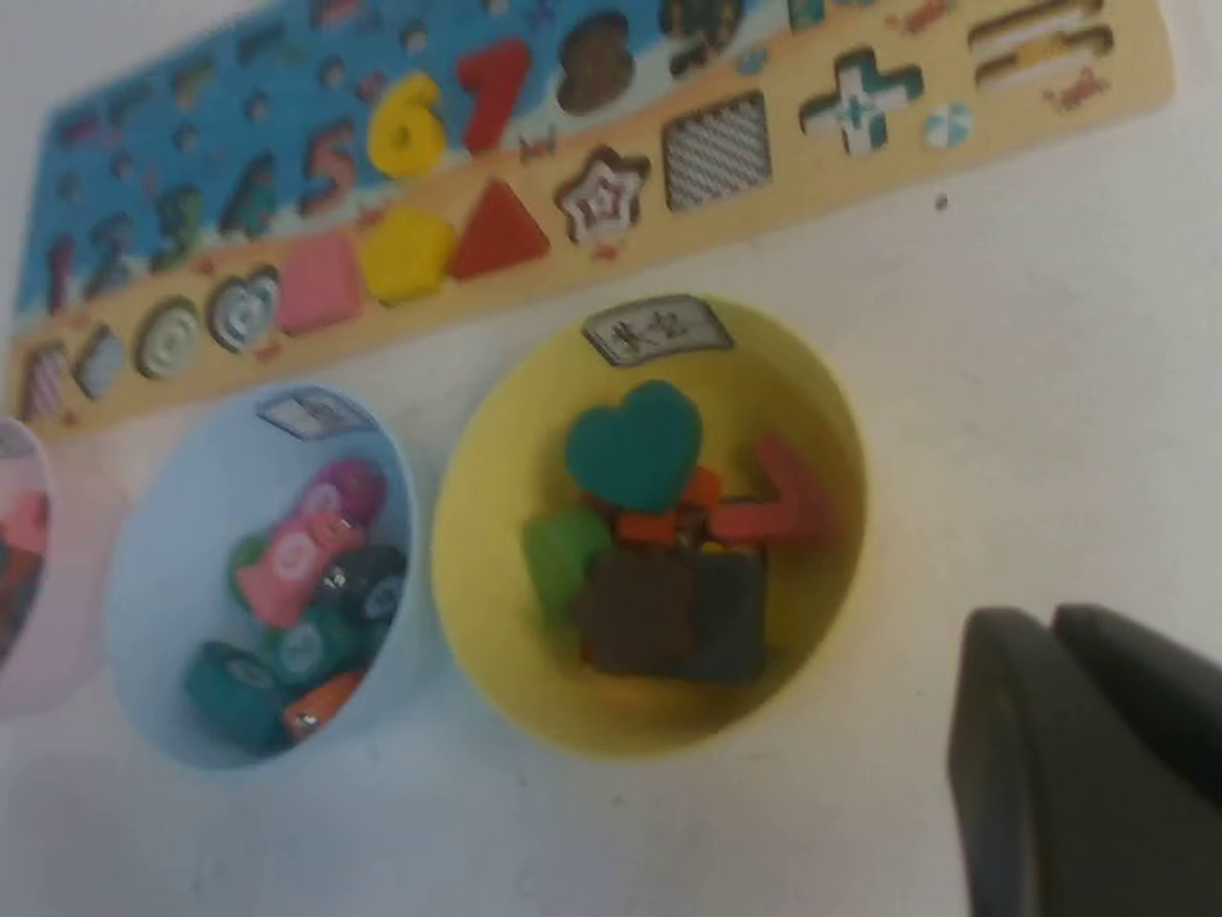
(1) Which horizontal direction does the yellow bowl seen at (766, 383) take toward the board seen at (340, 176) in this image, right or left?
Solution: left
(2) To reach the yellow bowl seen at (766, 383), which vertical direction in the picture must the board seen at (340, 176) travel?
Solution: down
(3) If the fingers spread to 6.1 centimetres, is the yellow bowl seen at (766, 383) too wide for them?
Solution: yes
